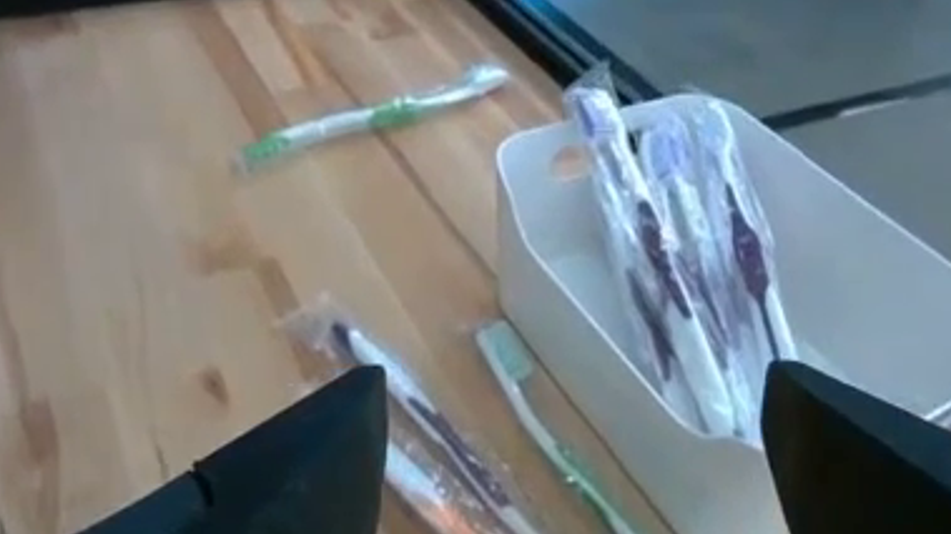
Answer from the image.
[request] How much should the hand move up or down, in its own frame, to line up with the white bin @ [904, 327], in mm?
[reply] 89 millimeters down
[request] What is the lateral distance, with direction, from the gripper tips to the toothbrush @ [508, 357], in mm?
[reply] 15 millimeters left
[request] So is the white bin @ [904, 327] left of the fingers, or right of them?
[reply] right
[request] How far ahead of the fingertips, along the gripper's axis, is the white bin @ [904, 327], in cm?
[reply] 21.8 centimeters
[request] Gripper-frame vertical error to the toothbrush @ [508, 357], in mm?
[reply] 108 millimeters down
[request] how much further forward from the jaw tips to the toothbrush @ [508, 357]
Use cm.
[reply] 22.9 centimeters
